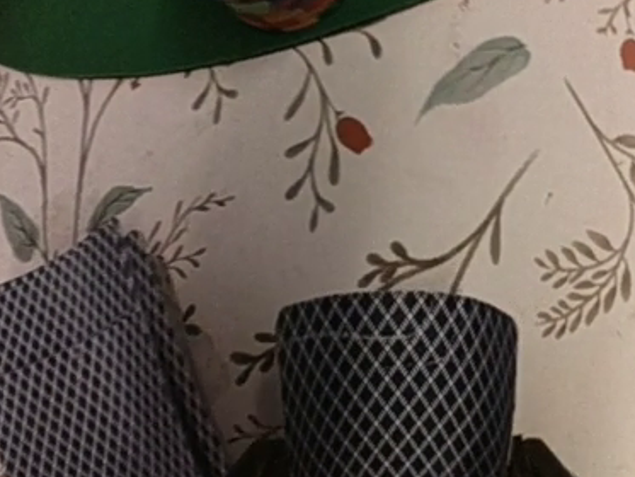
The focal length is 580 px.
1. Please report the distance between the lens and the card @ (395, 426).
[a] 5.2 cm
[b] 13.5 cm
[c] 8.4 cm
[c]
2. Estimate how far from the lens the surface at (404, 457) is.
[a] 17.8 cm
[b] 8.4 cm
[b]
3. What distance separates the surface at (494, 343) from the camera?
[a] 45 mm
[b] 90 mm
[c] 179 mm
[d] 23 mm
[b]
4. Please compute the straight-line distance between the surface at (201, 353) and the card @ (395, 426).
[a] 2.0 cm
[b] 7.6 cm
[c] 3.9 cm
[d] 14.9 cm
[b]
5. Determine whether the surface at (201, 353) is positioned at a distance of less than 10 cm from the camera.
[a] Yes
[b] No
[b]
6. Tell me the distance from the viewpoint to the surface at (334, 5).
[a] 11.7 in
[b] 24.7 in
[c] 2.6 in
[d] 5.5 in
[d]
